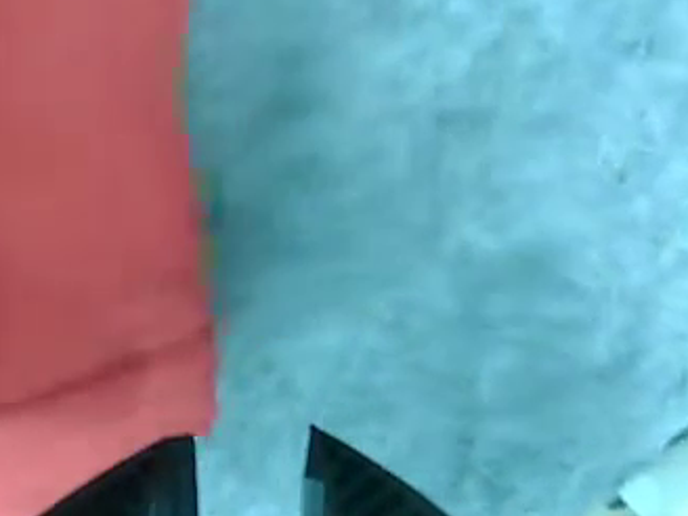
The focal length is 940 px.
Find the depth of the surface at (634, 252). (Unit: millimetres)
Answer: 153 mm.
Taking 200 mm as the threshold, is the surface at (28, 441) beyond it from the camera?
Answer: No.
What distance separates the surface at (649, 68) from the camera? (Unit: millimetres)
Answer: 137 mm.
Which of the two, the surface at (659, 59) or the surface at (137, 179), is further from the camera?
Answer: The surface at (659, 59).
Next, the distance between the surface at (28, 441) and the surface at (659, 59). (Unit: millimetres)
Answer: 104 mm.
